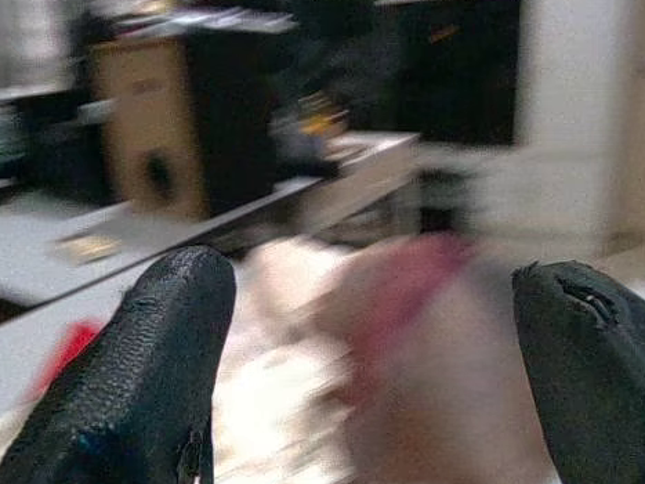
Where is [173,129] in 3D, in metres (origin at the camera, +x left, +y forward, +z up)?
(0.258, 0.959, 0.195)

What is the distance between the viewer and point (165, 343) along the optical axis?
6.9cm

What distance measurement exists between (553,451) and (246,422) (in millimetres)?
327

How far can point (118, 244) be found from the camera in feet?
3.028

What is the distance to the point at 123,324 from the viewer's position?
7.2 centimetres

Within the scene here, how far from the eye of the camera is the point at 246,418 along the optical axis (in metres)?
0.389

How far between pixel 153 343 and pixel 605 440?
0.189 feet

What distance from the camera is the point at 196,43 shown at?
3.014ft

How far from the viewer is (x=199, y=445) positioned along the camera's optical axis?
77 mm

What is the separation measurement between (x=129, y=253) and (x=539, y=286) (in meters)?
0.875

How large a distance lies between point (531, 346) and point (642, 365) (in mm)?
26

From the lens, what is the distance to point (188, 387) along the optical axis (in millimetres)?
73

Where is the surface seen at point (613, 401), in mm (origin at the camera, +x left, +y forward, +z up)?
(-36, 68, -20)

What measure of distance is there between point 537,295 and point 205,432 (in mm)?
57

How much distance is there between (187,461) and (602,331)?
0.057m

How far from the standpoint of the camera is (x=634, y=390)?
0.211ft

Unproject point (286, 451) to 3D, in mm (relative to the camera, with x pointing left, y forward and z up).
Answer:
(24, 367, -138)

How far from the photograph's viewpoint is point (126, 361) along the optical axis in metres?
0.065

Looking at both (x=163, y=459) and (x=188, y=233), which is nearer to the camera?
(x=163, y=459)
